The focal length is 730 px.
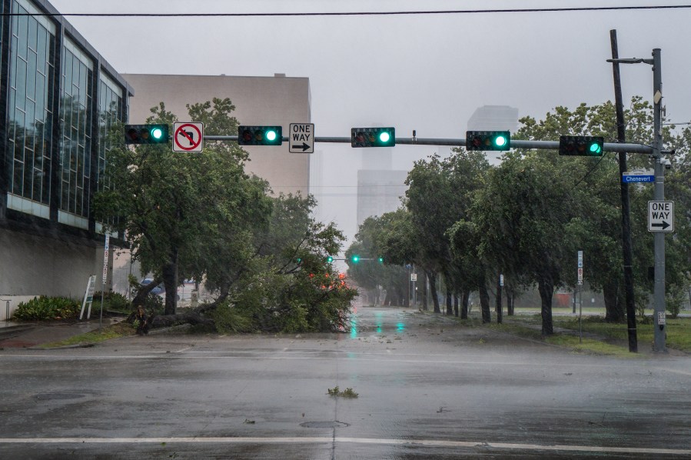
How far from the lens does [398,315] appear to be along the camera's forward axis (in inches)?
2576

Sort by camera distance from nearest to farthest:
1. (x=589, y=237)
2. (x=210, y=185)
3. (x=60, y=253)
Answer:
1. (x=589, y=237)
2. (x=210, y=185)
3. (x=60, y=253)

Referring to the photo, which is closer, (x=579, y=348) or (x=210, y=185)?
(x=579, y=348)

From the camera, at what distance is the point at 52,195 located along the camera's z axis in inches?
1507

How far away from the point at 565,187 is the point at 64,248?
30.1m

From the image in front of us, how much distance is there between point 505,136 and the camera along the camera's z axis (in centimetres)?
1916

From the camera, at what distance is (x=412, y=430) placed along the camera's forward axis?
9.50m

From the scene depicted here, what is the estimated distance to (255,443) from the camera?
8.59 meters

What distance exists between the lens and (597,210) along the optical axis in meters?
30.9

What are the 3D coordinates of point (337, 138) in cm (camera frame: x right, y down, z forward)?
(-21, -251, 2008)

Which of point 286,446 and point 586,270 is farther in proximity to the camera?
point 586,270

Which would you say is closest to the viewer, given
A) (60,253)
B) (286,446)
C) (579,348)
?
(286,446)

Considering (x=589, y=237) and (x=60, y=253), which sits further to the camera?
(x=60, y=253)

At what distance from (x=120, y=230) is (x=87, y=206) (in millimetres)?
7469

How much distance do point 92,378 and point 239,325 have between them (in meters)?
18.3

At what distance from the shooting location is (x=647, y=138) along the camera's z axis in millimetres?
45188

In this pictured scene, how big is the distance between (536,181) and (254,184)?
19.6 meters

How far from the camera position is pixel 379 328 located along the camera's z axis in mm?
38938

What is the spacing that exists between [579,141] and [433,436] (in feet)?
40.7

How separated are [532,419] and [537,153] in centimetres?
2419

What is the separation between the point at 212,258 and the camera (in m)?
39.8

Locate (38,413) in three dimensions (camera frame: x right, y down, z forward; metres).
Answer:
(-4.42, 2.64, 10.49)

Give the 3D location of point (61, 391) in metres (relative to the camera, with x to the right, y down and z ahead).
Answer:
(-4.97, 2.83, 12.72)
